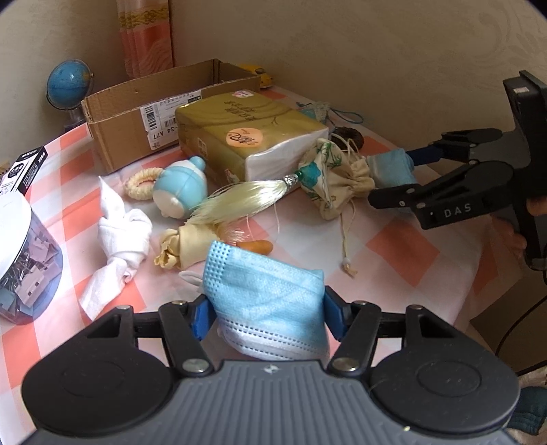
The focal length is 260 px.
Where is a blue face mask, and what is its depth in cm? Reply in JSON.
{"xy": [266, 302], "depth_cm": 11.6}
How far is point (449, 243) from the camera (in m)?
0.207
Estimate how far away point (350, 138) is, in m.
0.298
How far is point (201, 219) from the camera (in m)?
0.170
